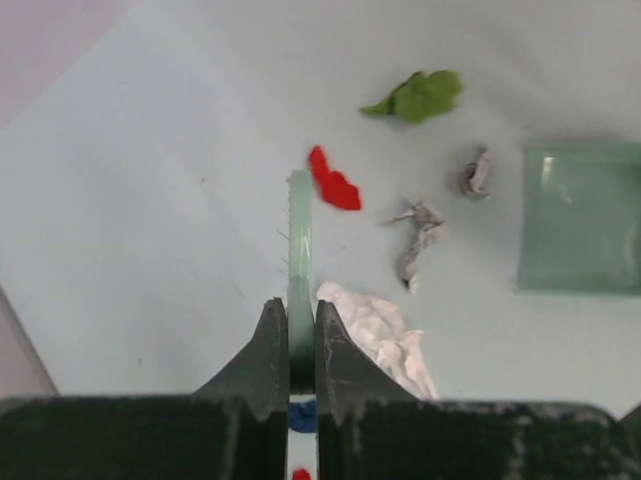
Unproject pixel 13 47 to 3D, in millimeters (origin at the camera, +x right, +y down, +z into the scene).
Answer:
(-358, -225, 524)

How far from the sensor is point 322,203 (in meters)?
0.49

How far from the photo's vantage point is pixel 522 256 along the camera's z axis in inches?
17.18

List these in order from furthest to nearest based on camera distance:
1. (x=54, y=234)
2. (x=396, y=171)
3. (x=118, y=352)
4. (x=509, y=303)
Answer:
(x=54, y=234), (x=118, y=352), (x=396, y=171), (x=509, y=303)

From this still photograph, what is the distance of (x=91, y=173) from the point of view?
0.55 metres

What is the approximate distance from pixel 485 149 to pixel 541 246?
0.11m

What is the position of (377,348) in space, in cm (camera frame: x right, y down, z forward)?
(5.5, 10.5, 44.3)

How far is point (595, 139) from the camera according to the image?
440mm

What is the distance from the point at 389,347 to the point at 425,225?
12.5 centimetres

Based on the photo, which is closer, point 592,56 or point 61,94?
point 592,56

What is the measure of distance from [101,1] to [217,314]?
15.98 inches

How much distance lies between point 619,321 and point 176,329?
1.429 feet

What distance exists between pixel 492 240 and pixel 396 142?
5.48 inches

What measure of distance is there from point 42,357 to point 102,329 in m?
0.09

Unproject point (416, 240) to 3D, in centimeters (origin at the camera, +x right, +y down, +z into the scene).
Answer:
(9.5, 0.1, 45.9)

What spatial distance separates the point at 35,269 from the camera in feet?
1.80

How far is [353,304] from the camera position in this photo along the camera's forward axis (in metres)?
0.46

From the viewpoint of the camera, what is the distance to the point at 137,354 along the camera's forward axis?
19.77 inches

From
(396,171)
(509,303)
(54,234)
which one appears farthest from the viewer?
(54,234)

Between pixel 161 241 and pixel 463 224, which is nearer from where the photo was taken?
pixel 463 224

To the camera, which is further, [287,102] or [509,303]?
[287,102]

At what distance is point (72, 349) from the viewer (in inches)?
20.49

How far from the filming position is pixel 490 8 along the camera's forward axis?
0.48 m
